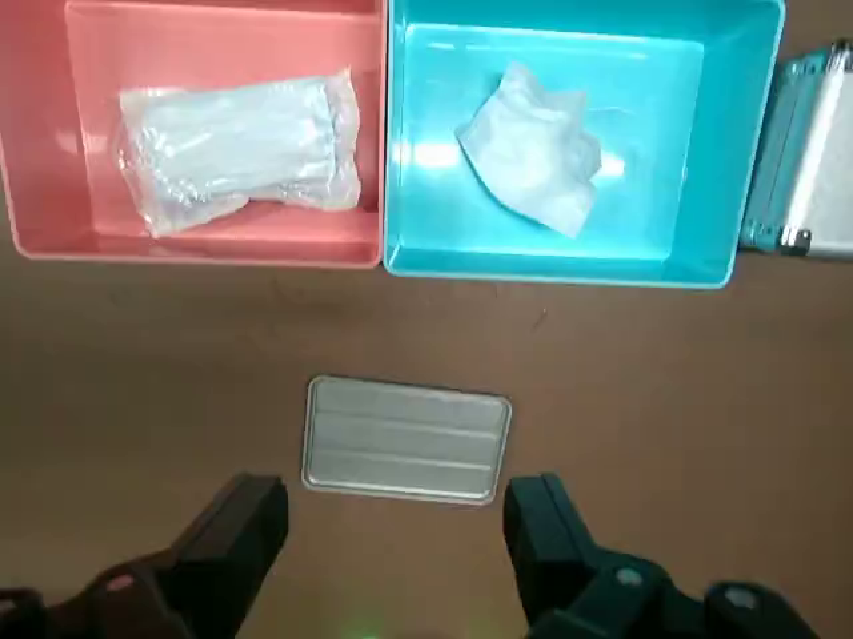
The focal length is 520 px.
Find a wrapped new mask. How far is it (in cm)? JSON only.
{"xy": [239, 149], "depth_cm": 48.6}
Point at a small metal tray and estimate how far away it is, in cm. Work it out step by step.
Position in the image: (407, 439)
Opposite edges: (304, 431), (504, 452)
Apparent span = √((504 − 304)² + (452 − 431)²) = 201 px
True span ≈ 24.1 cm
Depth = focal length × true span ÷ apparent span = 520 × 24.1 ÷ 201 = 62.3 cm
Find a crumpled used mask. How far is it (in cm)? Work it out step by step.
Position in the image: (533, 147)
Opposite edges: (472, 117), (595, 174)
Apparent span = √((595 − 472)² + (174 − 117)²) = 136 px
True span ≈ 13.4 cm
Depth = focal length × true span ÷ apparent span = 520 × 13.4 ÷ 136 = 51.2 cm
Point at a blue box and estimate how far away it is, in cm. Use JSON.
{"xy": [741, 161], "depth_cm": 45.4}
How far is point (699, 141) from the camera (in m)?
0.518
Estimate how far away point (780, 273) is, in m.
0.575
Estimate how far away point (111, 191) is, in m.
0.530
